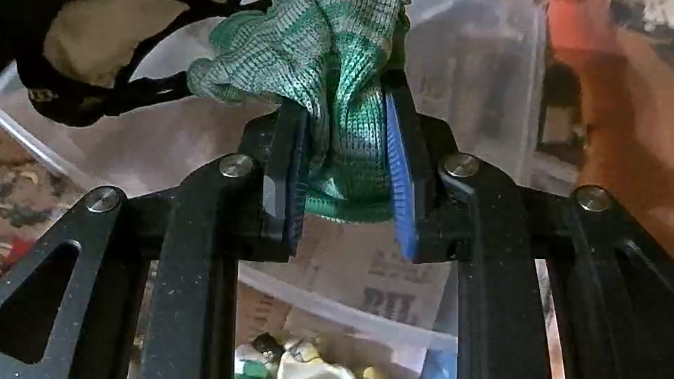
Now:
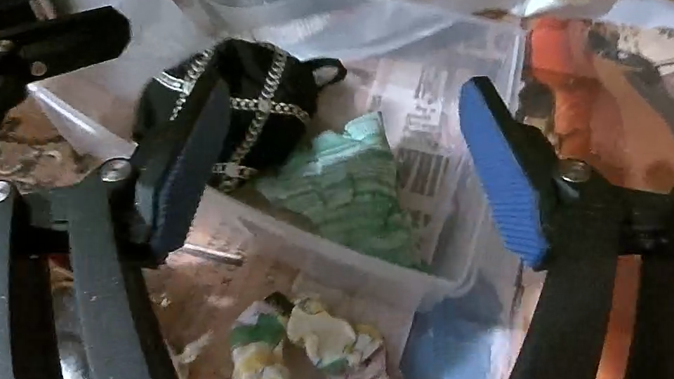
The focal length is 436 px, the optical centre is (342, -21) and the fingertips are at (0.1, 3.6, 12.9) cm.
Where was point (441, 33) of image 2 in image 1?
[443, 15]
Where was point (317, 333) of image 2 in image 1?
out of view
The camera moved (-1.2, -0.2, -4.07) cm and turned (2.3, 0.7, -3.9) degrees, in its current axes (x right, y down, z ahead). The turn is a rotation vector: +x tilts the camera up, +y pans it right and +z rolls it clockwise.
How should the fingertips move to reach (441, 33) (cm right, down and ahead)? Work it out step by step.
In image 1: (443, 15)
Lens distortion: small
Corrected for the turn = (443, 15) rotated by (-2.3, -0.7, 3.9) degrees = (435, 39)
Disparity in x = 435 − 441 = -6 px, too small to triangulate
Estimated depth ≈ 26.8 cm
Right of the camera = (x − centre x) × depth / focal length = (441 − 342) × 26.8 / 436 = 6.1 cm
Down from the camera = (y − centre y) × depth / focal length = (33 − (-21)) × 26.8 / 436 = 3.3 cm
From the fingertips = (right, down, depth) − fingertips = (6.1, 3.3, 26.8) − (0.1, 3.6, 12.9) = (6.0, -0.3, 13.9) cm
Would closing now pinch that exact spot? no
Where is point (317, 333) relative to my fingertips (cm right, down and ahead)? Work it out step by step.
In image 1: out of view, so can't triangulate
Estimated depth ≈ 14.6 cm
Right of the camera ≈ -1.1 cm
Down from the camera ≈ 15.7 cm
From the fingertips = (right, down, depth) − fingertips = (-1.1, 15.7, 14.6) − (0.1, 3.6, 12.9) = (-1.2, 12.1, 1.7) cm
Would closing now pinch that exact spot? no
